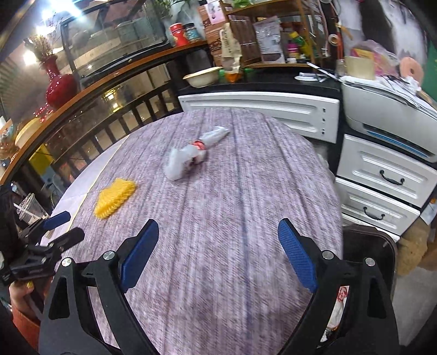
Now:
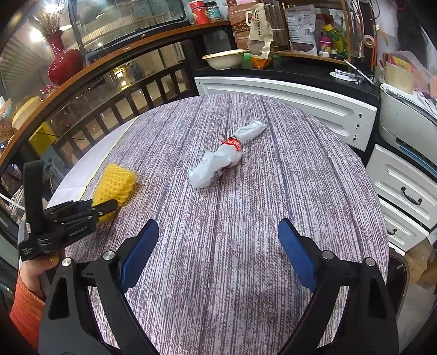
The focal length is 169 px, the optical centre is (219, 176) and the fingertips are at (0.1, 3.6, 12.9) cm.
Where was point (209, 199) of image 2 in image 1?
[180, 187]
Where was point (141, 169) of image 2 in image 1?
[132, 174]
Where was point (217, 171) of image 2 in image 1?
[186, 167]
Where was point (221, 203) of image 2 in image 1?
[188, 188]
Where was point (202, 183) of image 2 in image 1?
[175, 175]
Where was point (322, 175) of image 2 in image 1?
[271, 159]
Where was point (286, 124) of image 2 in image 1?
[246, 126]
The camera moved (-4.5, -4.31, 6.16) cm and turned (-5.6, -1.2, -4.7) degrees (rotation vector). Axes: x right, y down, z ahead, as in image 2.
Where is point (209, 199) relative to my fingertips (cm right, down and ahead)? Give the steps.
In image 1: (180, 187)
Lens distortion: small
Corrected for the turn = (180, 187) rotated by (5.6, 1.2, 4.7) degrees = (184, 167)
Shift in y = 167 - 199 = -32 px
Pixels from centre = 167 - 176 = -9 px
Depth = (focal length · move down - pixels from centre · move ahead) / shift = (169 · (-4.31) - (-9) · 6.16) / (-32) = (-728.39 - (-55.44)) / (-32) = -672.95 / (-32) = 21.0 cm
Right of the camera = (x - centre x) · depth / focal length = (209 - 219) · 21.0 / 169 = -1.2 cm
Down from the camera = (y - centre y) · depth / focal length = (199 - 176) · 21.0 / 169 = 2.9 cm
From the fingertips = (right, down, depth) - fingertips = (-1.2, 2.9, 21.0) - (0.1, 3.6, 12.9) = (-1.3, -0.7, 8.1) cm
Between the fingers? no
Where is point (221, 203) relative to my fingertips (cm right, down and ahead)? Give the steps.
In image 1: (188, 188)
Lens distortion: small
Corrected for the turn = (188, 188) rotated by (5.6, 1.2, 4.7) degrees = (191, 169)
Shift in y = 169 - 203 = -34 px
Pixels from centre = 169 - 176 = -7 px
Depth = (focal length · move down - pixels from centre · move ahead) / shift = (169 · (-4.31) - (-7) · 6.16) / (-34) = (-728.39 - (-43.12)) / (-34) = -685.27 / (-34) = 20.2 cm
Right of the camera = (x - centre x) · depth / focal length = (221 - 219) · 20.2 / 169 = 0.2 cm
Down from the camera = (y - centre y) · depth / focal length = (203 - 176) · 20.2 / 169 = 3.2 cm
From the fingertips = (right, down, depth) - fingertips = (0.2, 3.2, 20.2) - (0.1, 3.6, 12.9) = (0.1, -0.4, 7.3) cm
Between the fingers? no
